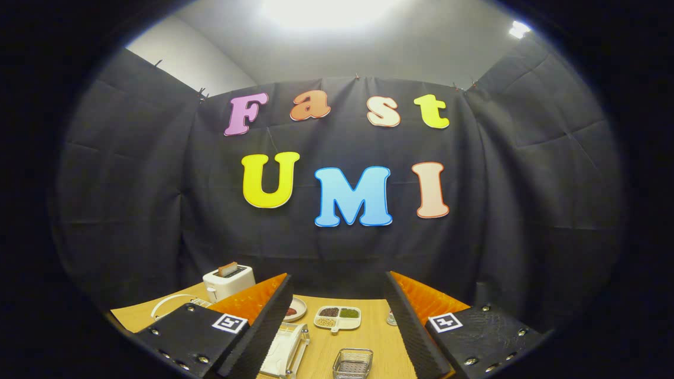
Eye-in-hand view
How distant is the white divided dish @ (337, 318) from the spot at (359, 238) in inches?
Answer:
16
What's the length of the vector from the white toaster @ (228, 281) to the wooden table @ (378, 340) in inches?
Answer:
20
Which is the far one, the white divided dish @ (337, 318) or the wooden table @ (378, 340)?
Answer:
white divided dish
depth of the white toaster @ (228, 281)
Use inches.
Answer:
19
